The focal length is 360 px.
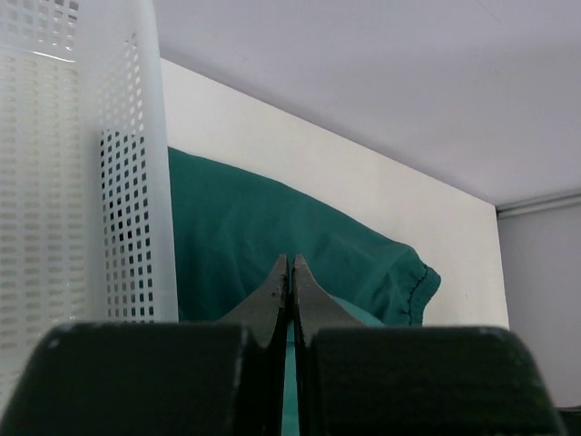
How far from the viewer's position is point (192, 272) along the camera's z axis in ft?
1.199

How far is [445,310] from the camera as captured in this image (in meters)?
0.649

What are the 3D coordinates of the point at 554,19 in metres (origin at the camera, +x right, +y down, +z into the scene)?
(0.252, -0.190, 0.338)

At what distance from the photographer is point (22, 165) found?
0.297 m

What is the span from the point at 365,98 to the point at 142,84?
290 millimetres

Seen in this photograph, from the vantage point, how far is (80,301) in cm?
30.2

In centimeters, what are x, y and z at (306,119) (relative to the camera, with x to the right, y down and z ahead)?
(2.2, -14.7, 52.6)

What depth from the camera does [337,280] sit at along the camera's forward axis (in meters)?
0.467

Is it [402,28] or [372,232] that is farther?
[372,232]

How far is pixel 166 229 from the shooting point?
0.897 feet

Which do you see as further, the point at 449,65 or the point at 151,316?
the point at 449,65

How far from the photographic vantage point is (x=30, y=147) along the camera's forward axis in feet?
0.996

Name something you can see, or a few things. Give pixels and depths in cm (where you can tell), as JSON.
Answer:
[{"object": "white mesh basket", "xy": [83, 173]}, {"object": "teal cloth", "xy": [273, 246], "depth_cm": 43.2}]

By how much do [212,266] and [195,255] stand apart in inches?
0.86

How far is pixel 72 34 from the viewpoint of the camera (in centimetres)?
32.0

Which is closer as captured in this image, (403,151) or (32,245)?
(32,245)

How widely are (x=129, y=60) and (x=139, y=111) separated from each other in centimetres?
4.9

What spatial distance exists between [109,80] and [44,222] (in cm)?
13.6
